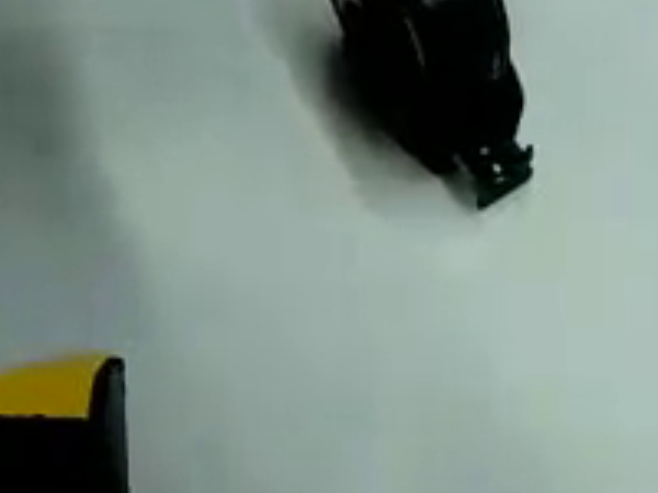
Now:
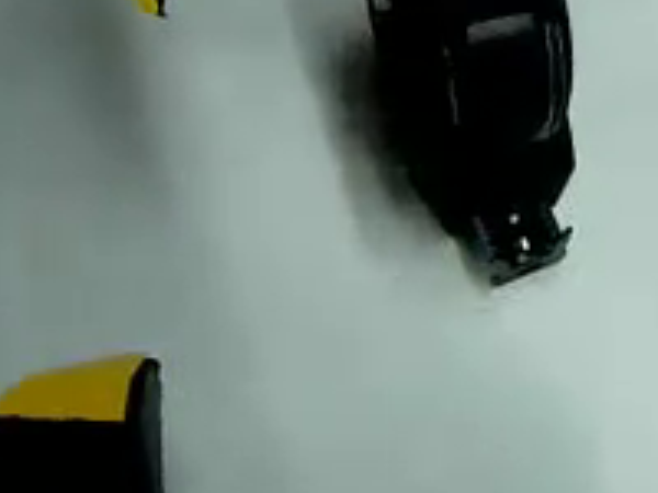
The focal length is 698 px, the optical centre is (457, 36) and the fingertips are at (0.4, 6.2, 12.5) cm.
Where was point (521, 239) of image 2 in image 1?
[494, 165]
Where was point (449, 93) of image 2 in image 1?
[416, 53]
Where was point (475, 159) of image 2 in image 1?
[444, 102]
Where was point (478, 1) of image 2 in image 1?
out of view
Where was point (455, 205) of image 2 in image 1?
[434, 149]
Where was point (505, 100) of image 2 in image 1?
[461, 44]
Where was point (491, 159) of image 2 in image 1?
[458, 102]
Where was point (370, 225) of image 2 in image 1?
[365, 181]
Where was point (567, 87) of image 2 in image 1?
[505, 36]
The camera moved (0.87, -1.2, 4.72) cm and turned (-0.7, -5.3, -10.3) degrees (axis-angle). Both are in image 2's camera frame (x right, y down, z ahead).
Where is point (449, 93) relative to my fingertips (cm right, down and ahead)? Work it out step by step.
In image 1: (416, 53)
Lens distortion: small
Corrected for the turn = (416, 53) rotated by (0.7, 5.3, 10.3) degrees = (479, 43)
Disparity in y = 43 - 93 = -50 px
Pixels from centre = 43 - 36 = 7 px
Depth = (focal length * move down - pixels from centre * move ahead) / disparity = (698 * (-1.2) - 7 * 4.72) / (-50) = (-837.6 - 33.04) / (-50) = -870.64 / (-50) = 17.4 cm
Right of the camera = (x - centre x) * depth / focal length = (449 - 457) * 17.4 / 698 = -0.2 cm
Down from the camera = (y - centre y) * depth / focal length = (93 - 36) * 17.4 / 698 = 1.4 cm
Offset = (right, down, depth) - fingertips = (-0.2, 1.4, 17.4) - (0.4, 6.2, 12.5) = (-0.6, -4.8, 4.9) cm
Between the fingers? no
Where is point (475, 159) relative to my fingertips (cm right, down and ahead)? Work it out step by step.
In image 1: (444, 102)
Lens distortion: small
Corrected for the turn = (444, 102) rotated by (0.7, 5.3, 10.3) degrees = (497, 96)
Disparity in y = 96 - 159 = -63 px
Pixels from centre = 96 - 36 = 60 px
Depth = (focal length * move down - pixels from centre * move ahead) / disparity = (698 * (-1.2) - 60 * 4.72) / (-63) = (-837.6 - 283.2) / (-63) = -1120.8 / (-63) = 17.8 cm
Right of the camera = (x - centre x) * depth / focal length = (475 - 457) * 17.8 / 698 = 0.5 cm
Down from the camera = (y - centre y) * depth / focal length = (159 - 36) * 17.8 / 698 = 3.1 cm
Offset = (right, down, depth) - fingertips = (0.5, 3.1, 17.8) - (0.4, 6.2, 12.5) = (0.1, -3.1, 5.3) cm
Between the fingers? no
